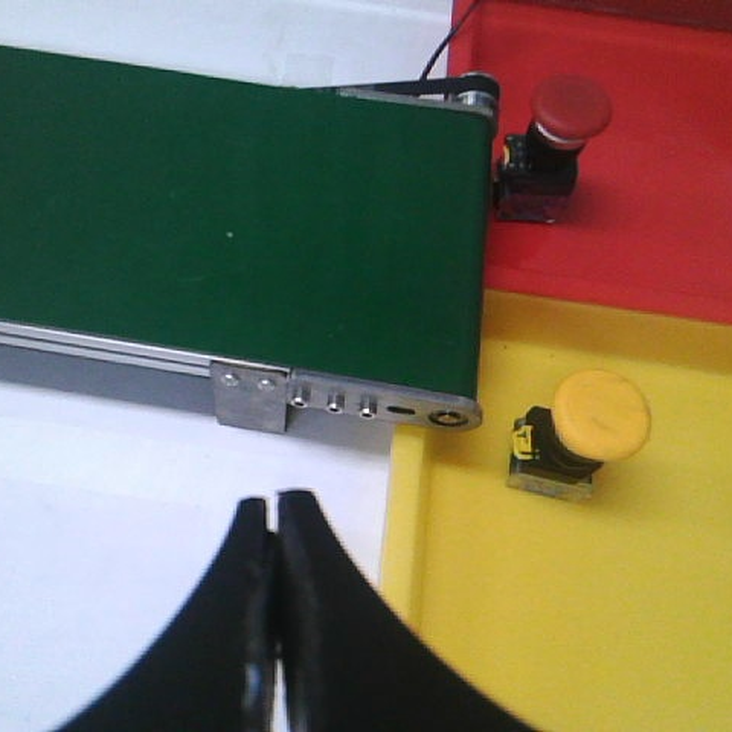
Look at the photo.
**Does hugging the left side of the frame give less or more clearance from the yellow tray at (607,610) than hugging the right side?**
More

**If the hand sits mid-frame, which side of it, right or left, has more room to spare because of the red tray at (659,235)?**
Left

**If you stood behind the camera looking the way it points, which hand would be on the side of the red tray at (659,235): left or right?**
Right

